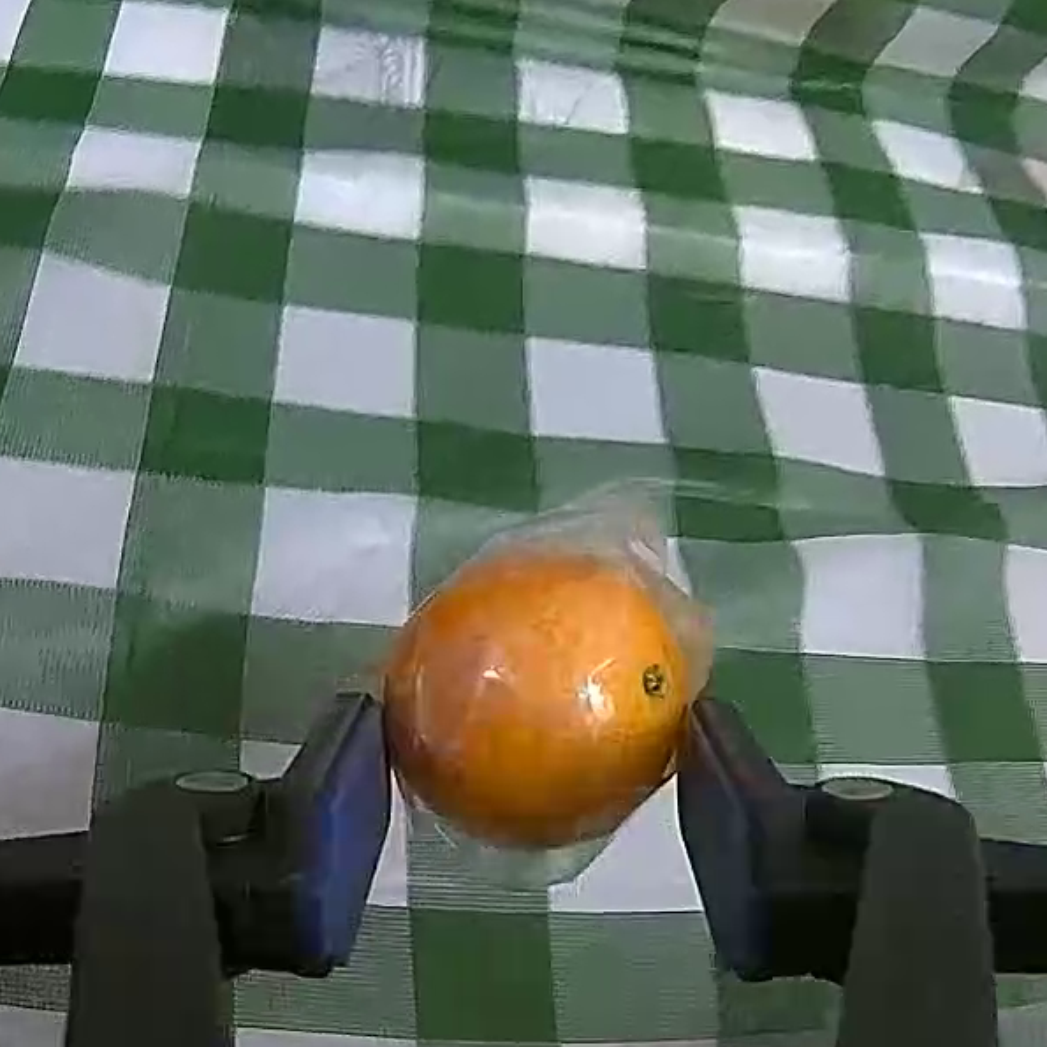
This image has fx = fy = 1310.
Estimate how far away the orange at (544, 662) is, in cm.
15.2
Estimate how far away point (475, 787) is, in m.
0.140
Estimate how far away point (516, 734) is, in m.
0.138
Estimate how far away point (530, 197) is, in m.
0.360
